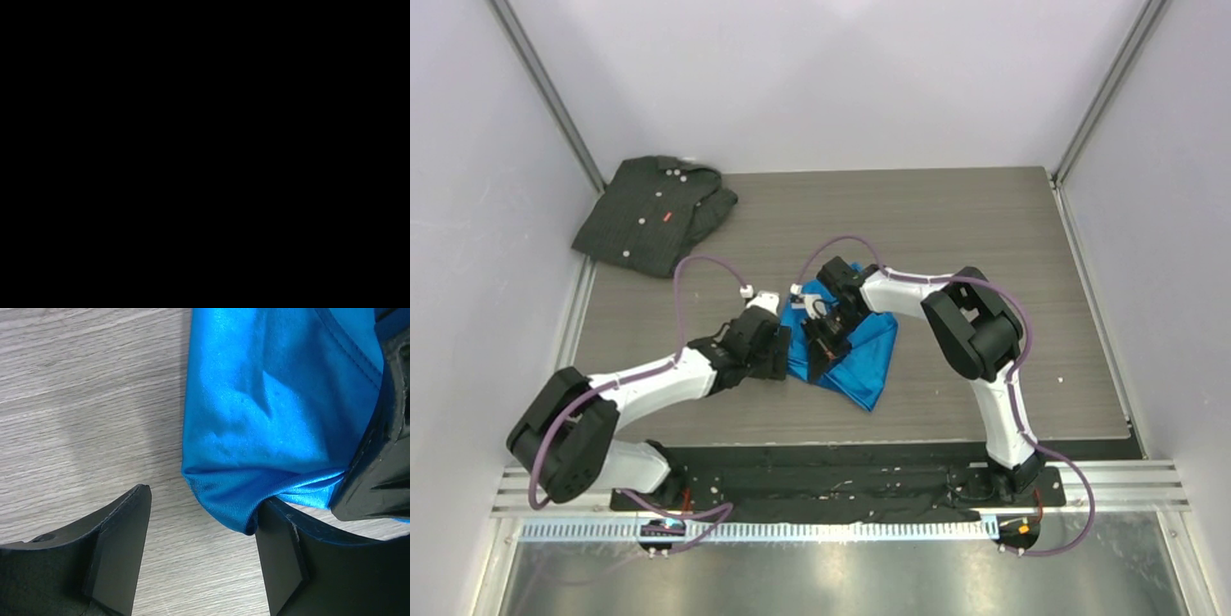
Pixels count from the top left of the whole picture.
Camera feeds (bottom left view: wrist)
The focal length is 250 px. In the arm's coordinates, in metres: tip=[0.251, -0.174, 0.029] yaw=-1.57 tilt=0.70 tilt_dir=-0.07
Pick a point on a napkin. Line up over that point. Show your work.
Napkin: at (269, 404)
Going straight down, the gripper lands at: (199, 493)
Gap right in the image ≈ 0.041 m
Gap up in the image ≈ 0.052 m
Image right, in the arm's axes = (cos(yaw), sin(yaw)) = (cos(-1.57), sin(-1.57)) = (0.001, -1.000)
Image up, in the arm's axes = (-sin(yaw), cos(yaw)) = (1.000, 0.001)
Move = gap right · image right + gap up · image up = 0.041 · (0.001, -1.000) + 0.052 · (1.000, 0.001) = (0.052, -0.041) m
New position = tip + move = (0.251, -0.174) + (0.052, -0.041) = (0.303, -0.215) m
Distance to move = √(0.052² + (-0.041)²) = 0.066 m
Already lined up (within 0.02 m)? 0.066 ≥ 0.02, so no
